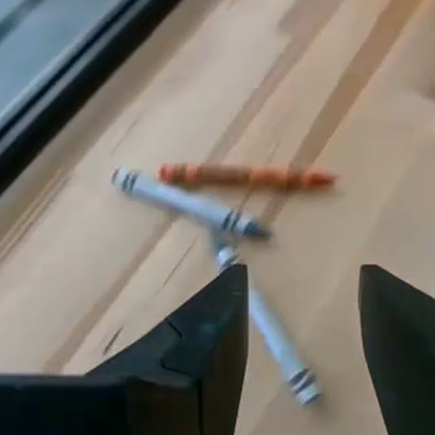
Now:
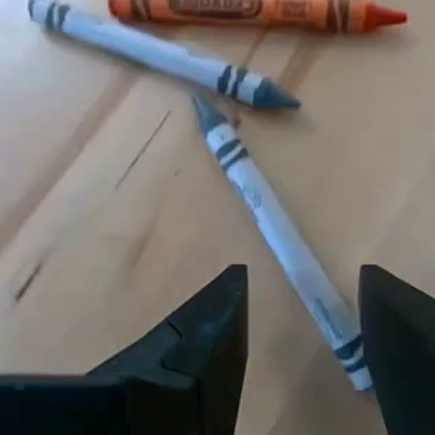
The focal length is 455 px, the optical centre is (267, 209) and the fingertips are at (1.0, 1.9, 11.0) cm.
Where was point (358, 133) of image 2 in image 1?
[308, 252]
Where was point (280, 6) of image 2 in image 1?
[261, 172]
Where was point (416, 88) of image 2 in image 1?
[342, 224]
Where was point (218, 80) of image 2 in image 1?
[224, 219]
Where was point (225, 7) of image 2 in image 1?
[229, 174]
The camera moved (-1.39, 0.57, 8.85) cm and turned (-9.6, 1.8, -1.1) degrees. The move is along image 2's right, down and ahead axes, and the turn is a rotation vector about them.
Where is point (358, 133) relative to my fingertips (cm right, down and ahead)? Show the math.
Match in image 1: (308, 252)
Lens distortion: small
Without the rotation = (308, 252) rotated by (9.6, -1.8, 1.1) degrees = (293, 176)
Parallax in x = 293 − 358 = -65 px
Pixels from centre = 293 − 267 = 26 px
Depth = (focal length × move right − pixels from centre × move ahead) / parallax = (455 × (-1.39) − 26 × 8.85) / (-65) = (-632.45 − 230.1) / (-65) = -862.55 / (-65) = 13.3 cm
Right of the camera = (x − centre x) × depth / focal length = (358 − 267) × 13.3 / 455 = 2.7 cm
Down from the camera = (y − centre y) × depth / focal length = (133 − 209) × 13.3 / 455 = -2.2 cm
From the fingertips = (right, down, depth) − fingertips = (2.7, -2.2, 13.3) − (1.0, 1.9, 11.0) = (1.7, -4.1, 2.3) cm
Would closing now pinch that exact spot? no
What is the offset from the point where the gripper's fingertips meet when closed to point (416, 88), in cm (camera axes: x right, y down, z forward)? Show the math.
Match in image 1: (342, 224)
Lens distortion: small
Without the rotation = (342, 224) rotated by (9.6, -1.8, 1.1) degrees = (328, 149)
Parallax in x = 328 − 416 = -88 px
Pixels from centre = 328 − 267 = 61 px
Depth = (focal length × move right − pixels from centre × move ahead) / parallax = (455 × (-1.39) − 61 × 8.85) / (-88) = (-632.45 − 539.85) / (-88) = -1172.3 / (-88) = 13.3 cm
Right of the camera = (x − centre x) × depth / focal length = (416 − 267) × 13.3 / 455 = 4.4 cm
Down from the camera = (y − centre y) × depth / focal length = (88 − 209) × 13.3 / 455 = -3.5 cm
From the fingertips = (right, down, depth) − fingertips = (4.4, -3.5, 13.3) − (1.0, 1.9, 11.0) = (3.4, -5.4, 2.3) cm
Would closing now pinch that exact spot? no
